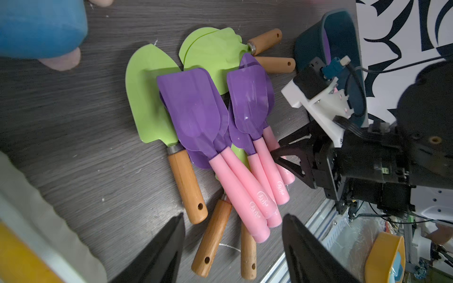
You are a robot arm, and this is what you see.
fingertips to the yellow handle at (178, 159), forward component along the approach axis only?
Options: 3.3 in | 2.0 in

3.3 in

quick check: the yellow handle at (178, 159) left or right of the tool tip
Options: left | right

left

